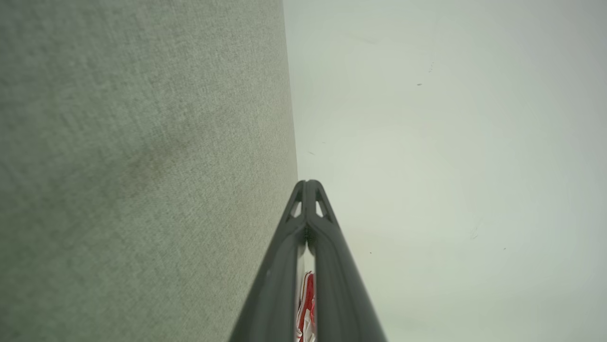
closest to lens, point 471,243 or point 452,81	point 452,81
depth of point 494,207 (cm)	44.4
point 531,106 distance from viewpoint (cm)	38.7
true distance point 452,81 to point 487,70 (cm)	6.2
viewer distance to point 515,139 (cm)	40.4
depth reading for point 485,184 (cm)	43.2
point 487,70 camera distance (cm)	38.7
